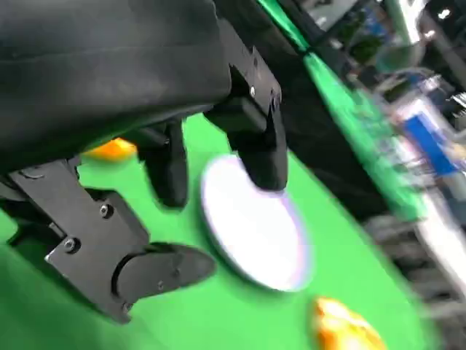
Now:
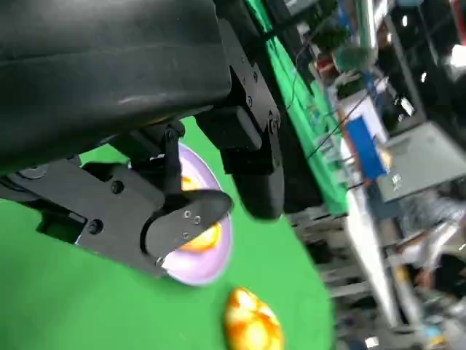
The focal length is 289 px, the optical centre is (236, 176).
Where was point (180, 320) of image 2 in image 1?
[272, 329]
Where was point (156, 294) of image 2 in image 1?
[245, 304]
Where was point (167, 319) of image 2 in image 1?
[259, 329]
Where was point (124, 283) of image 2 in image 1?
[212, 293]
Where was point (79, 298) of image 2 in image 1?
[175, 309]
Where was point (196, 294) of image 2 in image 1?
[282, 303]
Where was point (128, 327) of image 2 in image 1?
[224, 337]
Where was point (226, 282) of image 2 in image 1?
[309, 289]
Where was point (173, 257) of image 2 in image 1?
[254, 265]
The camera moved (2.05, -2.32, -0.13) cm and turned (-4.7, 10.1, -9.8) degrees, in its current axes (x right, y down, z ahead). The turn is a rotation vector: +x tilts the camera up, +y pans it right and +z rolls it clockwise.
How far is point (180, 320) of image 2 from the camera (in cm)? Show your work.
In image 1: (272, 329)
Lens distortion: small
Corrected for the turn = (272, 329) rotated by (4.7, -10.1, 9.8) degrees = (197, 300)
Parallax in y = 300 - 320 = -20 px
Pixels from centre = 300 - 176 = 124 px
Depth = (focal length · move down - pixels from centre · move ahead) / parallax = (289 · (-2.32) - 124 · (-0.13)) / (-20) = (-670.48 - (-16.12)) / (-20) = -654.36 / (-20) = 32.7 cm
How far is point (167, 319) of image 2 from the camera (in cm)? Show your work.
In image 1: (259, 329)
Lens distortion: small
Corrected for the turn = (259, 329) rotated by (4.7, -10.1, 9.8) degrees = (185, 298)
Parallax in y = 298 - 319 = -21 px
Pixels from centre = 298 - 176 = 122 px
Depth = (focal length · move down - pixels from centre · move ahead) / parallax = (289 · (-2.32) - 122 · (-0.13)) / (-21) = (-670.48 - (-15.86)) / (-21) = -654.62 / (-21) = 31.2 cm
